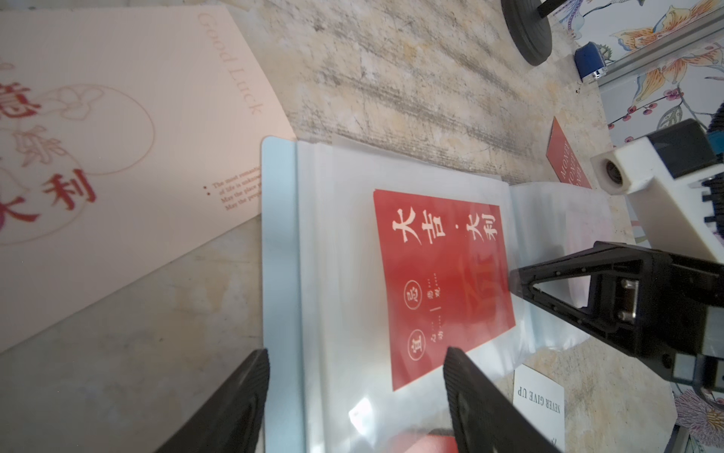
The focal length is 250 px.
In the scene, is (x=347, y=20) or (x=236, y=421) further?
(x=347, y=20)

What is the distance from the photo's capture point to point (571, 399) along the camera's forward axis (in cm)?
25.4

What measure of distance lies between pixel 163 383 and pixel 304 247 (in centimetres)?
6.9

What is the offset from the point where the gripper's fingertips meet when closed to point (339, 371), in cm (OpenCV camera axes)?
(-0.9, 1.6, 2.3)

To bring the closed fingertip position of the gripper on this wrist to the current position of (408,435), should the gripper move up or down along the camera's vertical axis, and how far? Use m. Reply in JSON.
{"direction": "down", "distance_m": 0.058}

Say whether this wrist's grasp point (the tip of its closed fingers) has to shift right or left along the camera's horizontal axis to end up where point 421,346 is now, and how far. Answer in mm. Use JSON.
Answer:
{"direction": "right", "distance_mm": 34}

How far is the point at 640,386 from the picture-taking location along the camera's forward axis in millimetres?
382

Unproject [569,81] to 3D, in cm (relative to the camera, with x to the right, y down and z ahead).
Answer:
(38.3, -23.6, 45.9)

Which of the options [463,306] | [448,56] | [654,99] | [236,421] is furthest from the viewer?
[654,99]

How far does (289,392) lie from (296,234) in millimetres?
65

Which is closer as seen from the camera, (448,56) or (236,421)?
(236,421)

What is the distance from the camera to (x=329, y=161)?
0.460ft

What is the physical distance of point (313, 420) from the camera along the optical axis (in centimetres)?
11.1

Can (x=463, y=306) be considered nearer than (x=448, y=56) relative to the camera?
Yes

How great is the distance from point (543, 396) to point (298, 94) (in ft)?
0.976

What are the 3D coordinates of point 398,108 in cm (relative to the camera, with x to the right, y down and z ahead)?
(2.9, -7.5, 18.2)

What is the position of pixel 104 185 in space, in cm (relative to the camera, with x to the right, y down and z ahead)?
(-8.9, -1.2, 8.9)

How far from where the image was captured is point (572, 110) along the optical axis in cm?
43.4

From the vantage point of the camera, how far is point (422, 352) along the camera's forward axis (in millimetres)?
140

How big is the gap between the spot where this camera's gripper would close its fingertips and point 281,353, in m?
0.039

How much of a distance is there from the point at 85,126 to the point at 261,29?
89 millimetres

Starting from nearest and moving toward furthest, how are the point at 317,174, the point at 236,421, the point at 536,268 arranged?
the point at 236,421 < the point at 317,174 < the point at 536,268

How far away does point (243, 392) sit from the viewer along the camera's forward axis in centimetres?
7.5

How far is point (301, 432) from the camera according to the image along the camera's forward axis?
111 mm

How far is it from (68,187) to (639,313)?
289 millimetres

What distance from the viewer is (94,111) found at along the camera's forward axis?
0.091m

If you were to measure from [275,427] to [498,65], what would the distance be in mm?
367
